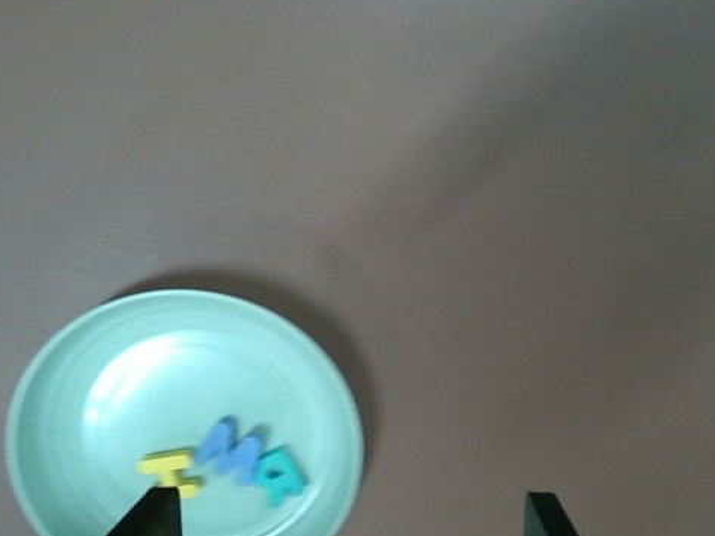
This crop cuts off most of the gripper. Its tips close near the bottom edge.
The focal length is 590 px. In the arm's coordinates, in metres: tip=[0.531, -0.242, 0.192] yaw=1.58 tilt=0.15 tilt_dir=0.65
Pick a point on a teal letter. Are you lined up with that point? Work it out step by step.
Teal letter: pixel (277, 473)
Where the gripper would land: (344, 335)
Gap right in the picture: about -0.045 m
Gap up in the picture: about -0.087 m
Picture right, in the arm's axes = (cos(yaw), sin(yaw)) = (cos(1.58), sin(1.58)) = (-0.009, 1.000)
Picture up, in the arm's axes = (-sin(yaw), cos(yaw)) = (-1.000, -0.009)
Move = gap right * picture right + gap up * picture up = -0.045 * (-0.009, 1.000) + (-0.087) * (-1.000, -0.009) = (0.087, -0.044) m
Goal = tip + move = (0.531, -0.242) + (0.087, -0.044) = (0.618, -0.286) m
Distance to move = sqrt(0.087^2 + (-0.044)^2) = 0.097 m
Lined up (within 0.02 m)? 0.097 >= 0.02, so no
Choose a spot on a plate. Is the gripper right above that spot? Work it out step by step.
Plate: pixel (200, 377)
Where the gripper would land: (344, 335)
Gap right in the picture: about -0.087 m
Gap up in the picture: about -0.021 m
Picture right, in the arm's axes = (cos(yaw), sin(yaw)) = (cos(1.58), sin(1.58)) = (-0.009, 1.000)
Picture up, in the arm's axes = (-sin(yaw), cos(yaw)) = (-1.000, -0.009)
Move = gap right * picture right + gap up * picture up = -0.087 * (-0.009, 1.000) + (-0.021) * (-1.000, -0.009) = (0.022, -0.087) m
Goal = tip + move = (0.531, -0.242) + (0.022, -0.087) = (0.553, -0.329) m
Distance to move = sqrt(0.022^2 + (-0.087)^2) = 0.090 m
Lined up (within 0.02 m)? 0.090 >= 0.02, so no
